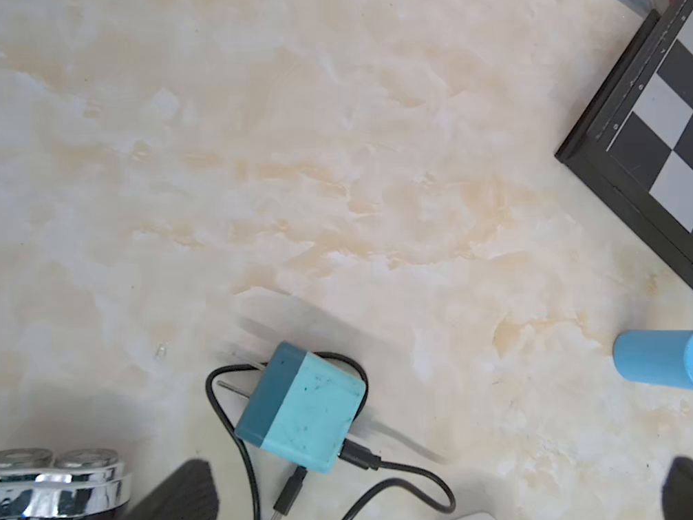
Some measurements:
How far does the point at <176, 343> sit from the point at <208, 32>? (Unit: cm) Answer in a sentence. Going straight from the point at <208, 32> to the point at <176, 343> covers 15.5 centimetres.
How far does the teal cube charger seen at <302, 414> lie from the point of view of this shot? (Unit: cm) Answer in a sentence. The camera is separated from the teal cube charger seen at <302, 414> by 21.7 centimetres.
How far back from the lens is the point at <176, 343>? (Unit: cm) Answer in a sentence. The depth of the point at <176, 343> is 24.4 centimetres.
